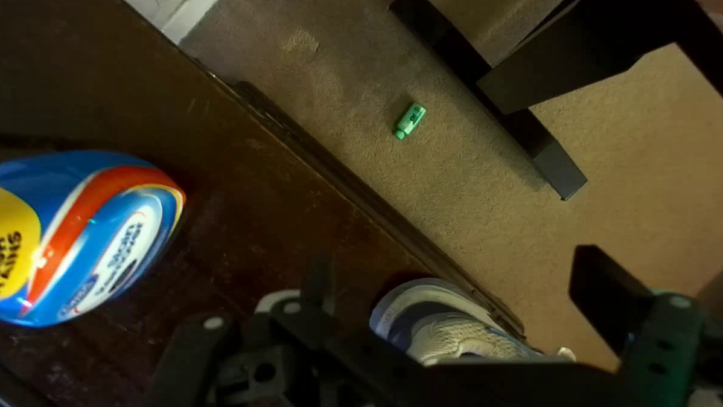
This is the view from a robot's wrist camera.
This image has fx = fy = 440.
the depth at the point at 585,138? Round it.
115 cm.

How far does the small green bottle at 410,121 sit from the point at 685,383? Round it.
107 cm.

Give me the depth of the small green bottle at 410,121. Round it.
112 cm.

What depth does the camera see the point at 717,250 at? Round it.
118 cm.

